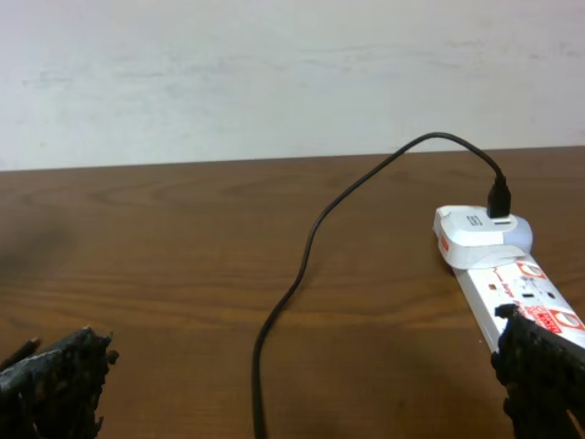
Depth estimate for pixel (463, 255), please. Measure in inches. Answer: 13.0 in
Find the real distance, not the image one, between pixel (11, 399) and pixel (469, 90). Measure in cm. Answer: 60.3 cm
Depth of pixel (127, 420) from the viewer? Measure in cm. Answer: 26.3 cm
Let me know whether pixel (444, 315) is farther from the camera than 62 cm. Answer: no
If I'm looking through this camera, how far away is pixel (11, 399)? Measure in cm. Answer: 6.7 cm
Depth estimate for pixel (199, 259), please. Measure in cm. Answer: 41.2 cm
